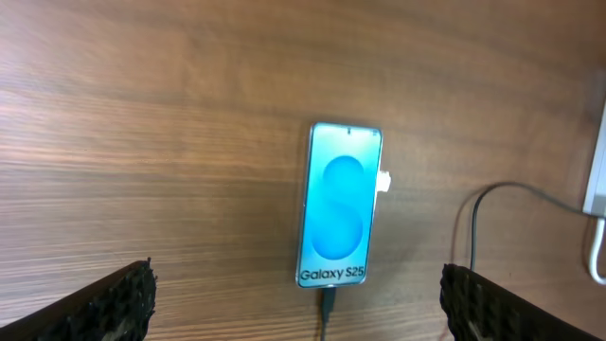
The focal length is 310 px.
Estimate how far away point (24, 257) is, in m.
0.200
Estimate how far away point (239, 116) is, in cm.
24.0
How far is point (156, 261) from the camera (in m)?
0.231
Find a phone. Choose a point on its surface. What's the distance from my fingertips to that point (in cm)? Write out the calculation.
Where the fingertips would meet: at (300, 280), depth ≈ 9.5 cm
Phone: at (344, 155), depth ≈ 26.8 cm
Ahead = object depth − fingertip depth = 26.8 − 9.5 = 17.3 cm
Right of the fingertips ≈ 3.6 cm
Down from the fingertips ≈ -4.8 cm
Straight-line distance = √(ahead² + right² + down²) = √(17.3² + 3.6² + (-4.8)²) = 18.3 cm
